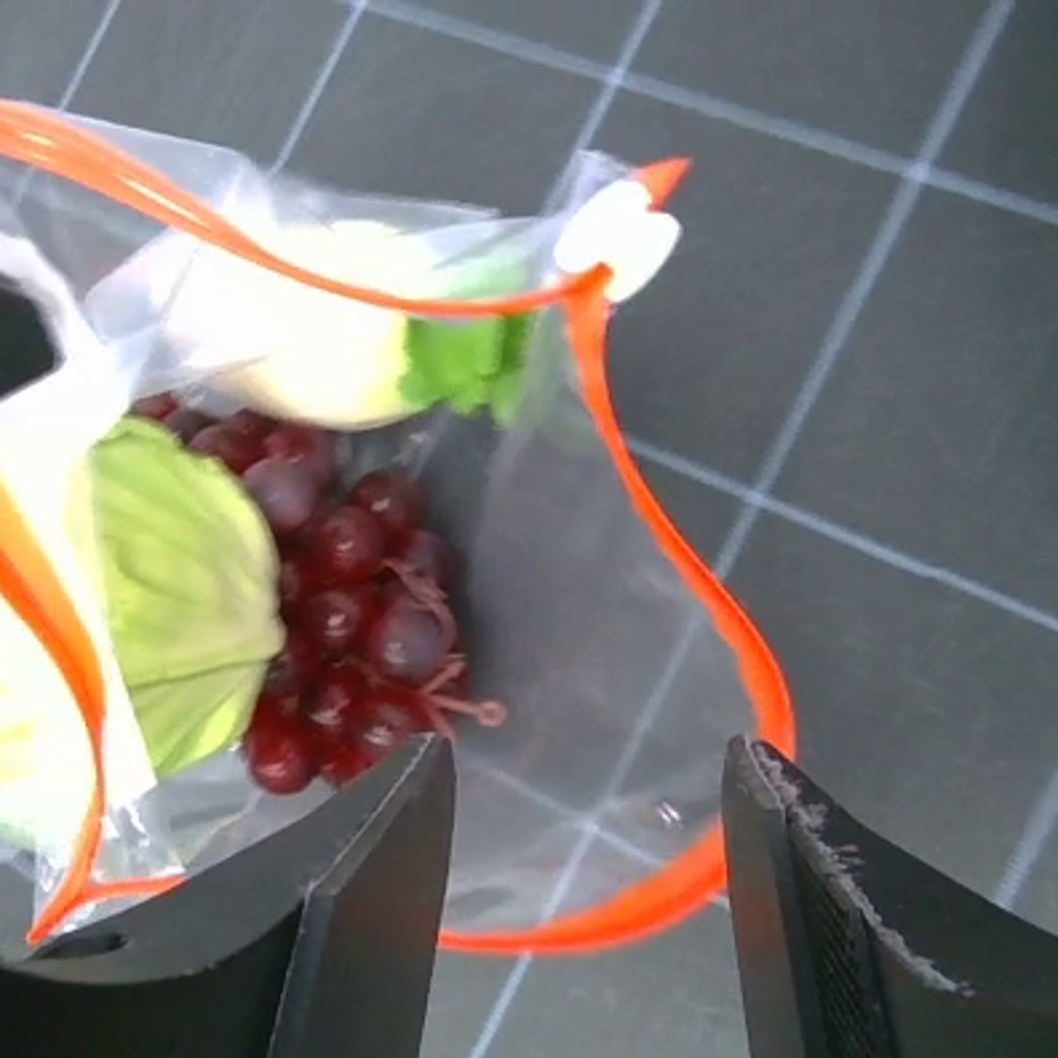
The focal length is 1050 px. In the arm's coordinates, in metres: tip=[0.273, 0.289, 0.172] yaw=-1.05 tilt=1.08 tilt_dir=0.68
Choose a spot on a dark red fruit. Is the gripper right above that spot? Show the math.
Dark red fruit: pixel (345, 541)
Where the gripper would land: (742, 799)
Gap right in the image: about -0.104 m
Gap up in the image: about 0.070 m
Image right, in the arm's axes = (cos(yaw), sin(yaw)) = (cos(-1.05), sin(-1.05)) = (0.498, -0.867)
Image up, in the arm's axes = (-sin(yaw), cos(yaw)) = (0.867, 0.498)
Move = gap right * image right + gap up * image up = -0.104 * (0.498, -0.867) + 0.070 * (0.867, 0.498) = (0.009, 0.125) m
New position = tip + move = (0.273, 0.289) + (0.009, 0.125) = (0.282, 0.414) m
Length of the move = sqrt(0.009^2 + 0.125^2) = 0.125 m
Lined up (within 0.02 m)? 0.125 >= 0.02, so no
